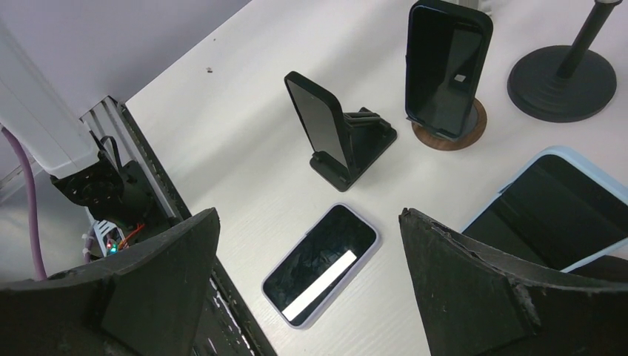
> Looking at this photo, what's the depth of the surface at (295, 27)?
59.2 cm
> Looking at this photo, what's the depth of the flat phone at (323, 263)?
38.6 cm
> Looking at this photo, what's the depth of the light-blue-cased phone at (555, 211)?
23.3 cm
> Looking at this photo, what's the depth of the surface at (606, 271)?
30.7 cm
> Looking at this photo, what's the depth of the surface at (107, 311)?
6.9 cm
> Looking at this photo, what's the depth of the surface at (295, 41)?
57.6 cm
> Depth reading at the surface at (539, 80)?
40.0 cm
> Can you measure the surface at (370, 258) to the surface at (295, 41)?
40.7 cm
